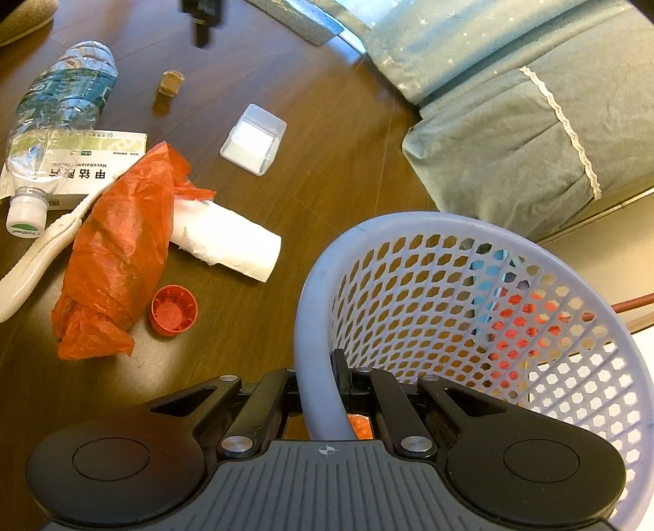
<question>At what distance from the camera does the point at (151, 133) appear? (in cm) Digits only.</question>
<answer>23.3</answer>
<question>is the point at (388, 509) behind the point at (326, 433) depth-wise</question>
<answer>No.</answer>
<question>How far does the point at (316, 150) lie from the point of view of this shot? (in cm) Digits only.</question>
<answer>39.0</answer>
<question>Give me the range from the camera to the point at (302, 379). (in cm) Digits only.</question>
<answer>8.2</answer>
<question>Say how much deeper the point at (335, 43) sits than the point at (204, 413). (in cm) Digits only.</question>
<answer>55.4</answer>
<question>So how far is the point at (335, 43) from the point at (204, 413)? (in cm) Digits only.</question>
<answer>84.9</answer>
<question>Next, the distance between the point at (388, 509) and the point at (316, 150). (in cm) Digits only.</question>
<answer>41.1</answer>
